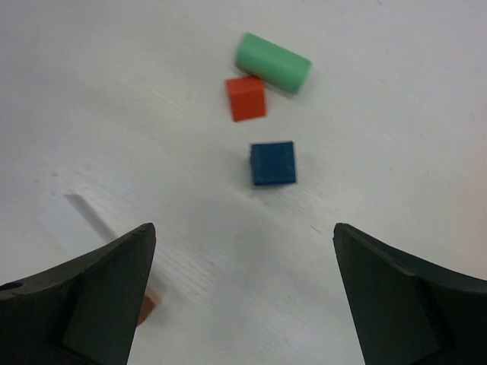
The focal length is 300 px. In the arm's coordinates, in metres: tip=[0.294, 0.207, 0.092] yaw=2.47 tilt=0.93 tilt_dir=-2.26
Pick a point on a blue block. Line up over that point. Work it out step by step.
Blue block: pixel (272, 166)
Where the gripper would land: (243, 215)
Error right in the image ≈ 0.018 m
Error up in the image ≈ 0.034 m
Image right, in the arm's axes = (cos(yaw), sin(yaw)) = (cos(2.47), sin(2.47)) = (-0.783, 0.622)
Image up, in the arm's axes = (-sin(yaw), cos(yaw)) = (-0.622, -0.783)
Move = error right × image right + error up × image up = 0.018 × (-0.783, 0.622) + 0.034 × (-0.622, -0.783) = (-0.035, -0.015) m
Goal = tip + move = (0.294, 0.207) + (-0.035, -0.015) = (0.259, 0.192) m
Distance to move = √((-0.035)² + (-0.015)²) = 0.038 m
Already lined up (within 0.02 m)? 0.038 ≥ 0.02, so no
